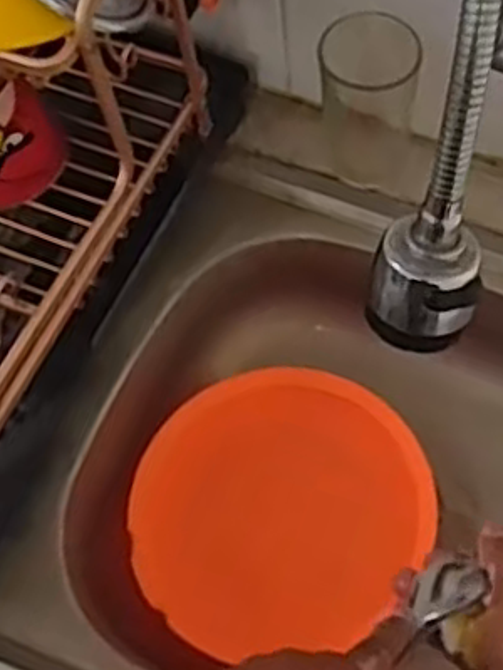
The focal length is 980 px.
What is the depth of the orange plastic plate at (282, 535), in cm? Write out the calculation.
Edge pixels: (125, 516), (438, 516)
Actual span ≈ 22.4 cm
Span in the image = 438 − 125 = 313 px
Depth = focal length × actual span / span in the image = 980 × 22.4 / 313 = 70.1 cm
